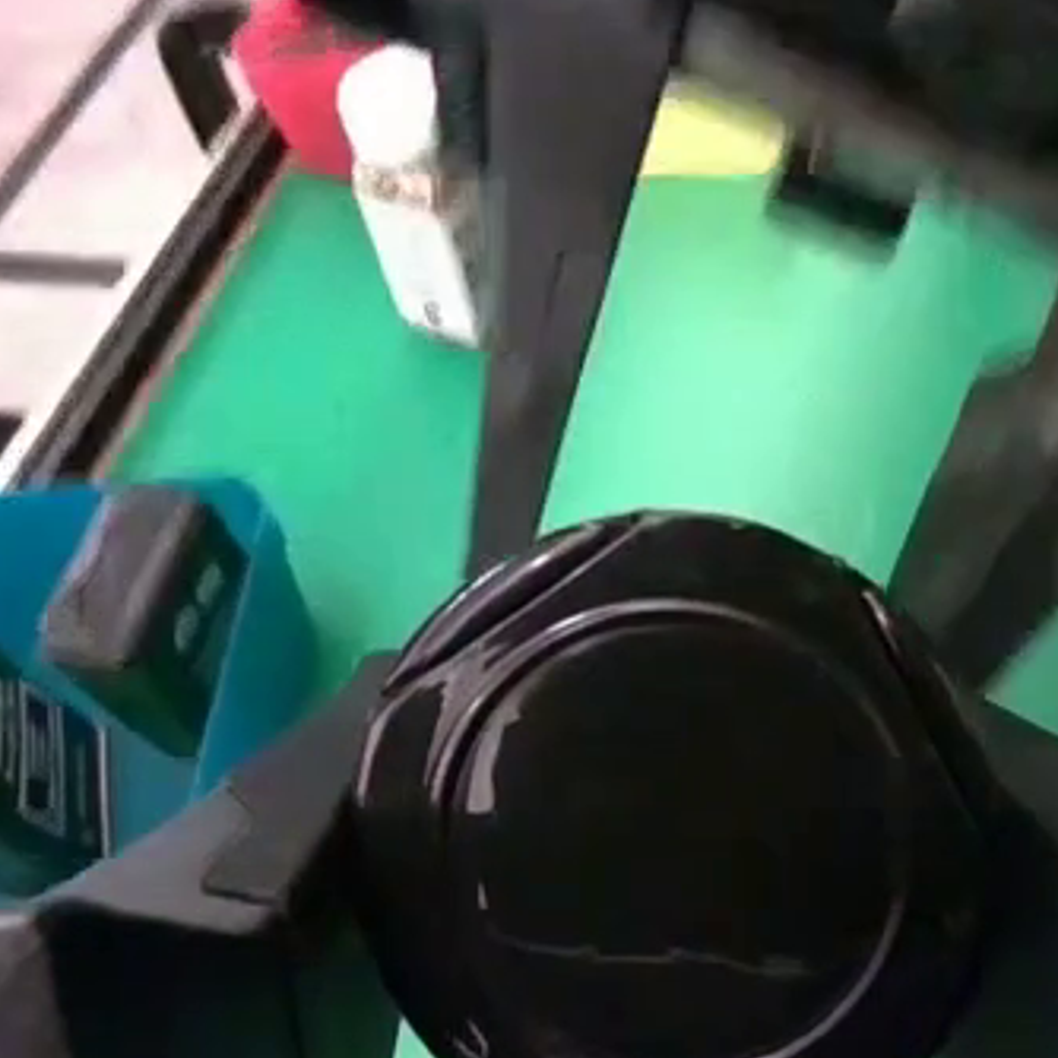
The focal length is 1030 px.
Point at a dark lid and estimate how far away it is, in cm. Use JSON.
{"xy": [666, 822], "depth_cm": 6.8}
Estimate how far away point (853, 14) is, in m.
0.117
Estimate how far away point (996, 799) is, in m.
0.073
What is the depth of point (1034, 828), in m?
0.068
